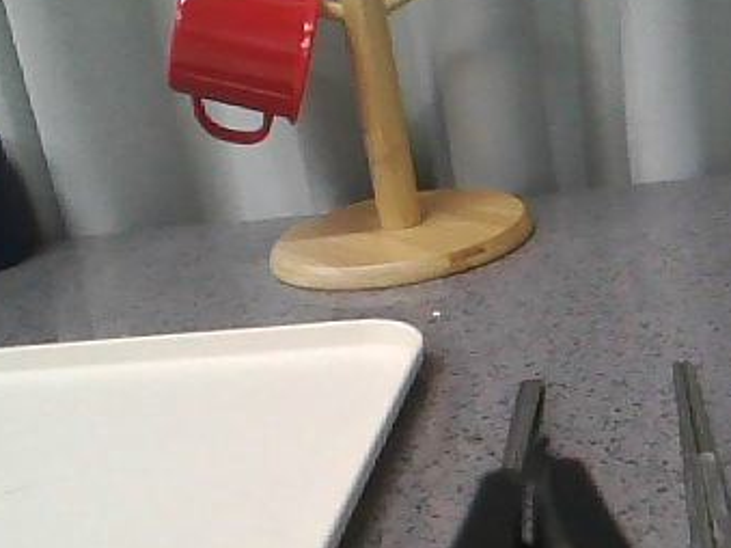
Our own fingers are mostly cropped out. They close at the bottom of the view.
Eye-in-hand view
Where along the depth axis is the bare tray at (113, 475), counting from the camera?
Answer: 0.385 metres from the camera.
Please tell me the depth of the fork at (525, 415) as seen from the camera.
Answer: The camera is 0.390 metres from the fork at (525, 415).
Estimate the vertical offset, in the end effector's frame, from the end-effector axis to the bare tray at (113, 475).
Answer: The up/down move of the end effector in its own frame that lines it up with the bare tray at (113, 475) is 0.139 metres down.
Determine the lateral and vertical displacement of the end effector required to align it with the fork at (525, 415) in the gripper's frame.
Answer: The in-plane displacement from the gripper axis to the fork at (525, 415) amounts to 0.001 metres to the left and 0.121 metres down.
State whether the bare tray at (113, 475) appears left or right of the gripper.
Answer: Pretty sure it's left.
